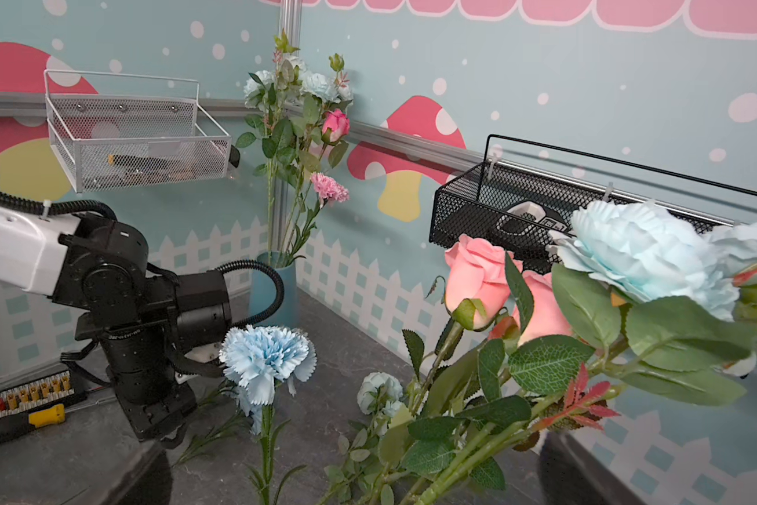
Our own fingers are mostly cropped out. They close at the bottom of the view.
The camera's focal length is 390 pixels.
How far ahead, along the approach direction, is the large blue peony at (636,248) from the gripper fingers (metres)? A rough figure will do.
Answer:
0.09
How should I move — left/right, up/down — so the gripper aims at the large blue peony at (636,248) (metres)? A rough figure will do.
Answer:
right by 0.12 / up by 0.01
